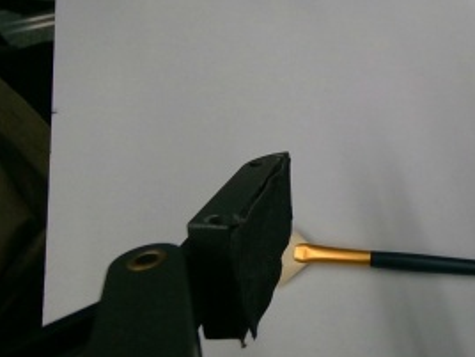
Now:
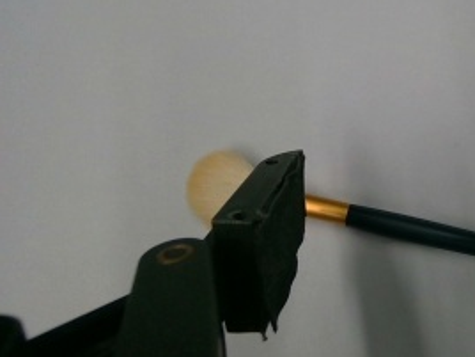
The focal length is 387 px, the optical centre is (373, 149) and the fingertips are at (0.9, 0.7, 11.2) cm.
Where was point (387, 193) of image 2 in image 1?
[408, 238]
